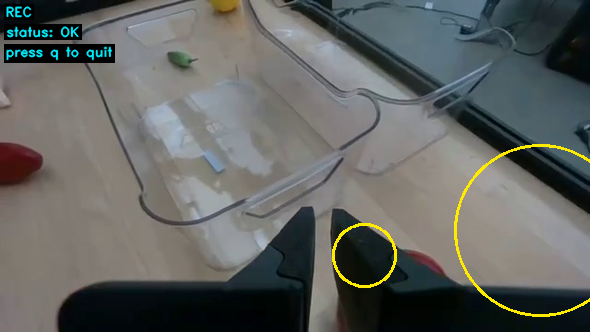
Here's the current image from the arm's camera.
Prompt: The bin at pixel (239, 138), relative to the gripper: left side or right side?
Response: left

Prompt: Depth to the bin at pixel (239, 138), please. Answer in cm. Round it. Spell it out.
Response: thirty-four centimetres

